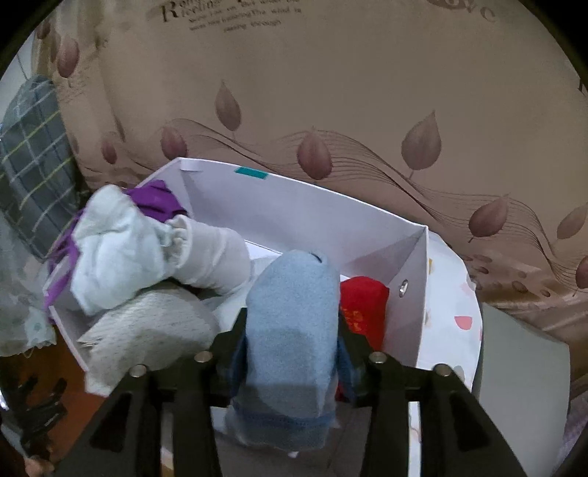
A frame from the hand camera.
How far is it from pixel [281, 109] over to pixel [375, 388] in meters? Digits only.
0.328
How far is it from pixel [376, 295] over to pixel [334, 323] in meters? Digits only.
0.125
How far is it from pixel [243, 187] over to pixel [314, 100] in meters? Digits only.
0.152
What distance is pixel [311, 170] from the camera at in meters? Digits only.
0.345
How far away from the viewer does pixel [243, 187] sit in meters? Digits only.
0.236
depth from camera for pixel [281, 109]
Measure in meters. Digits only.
0.272
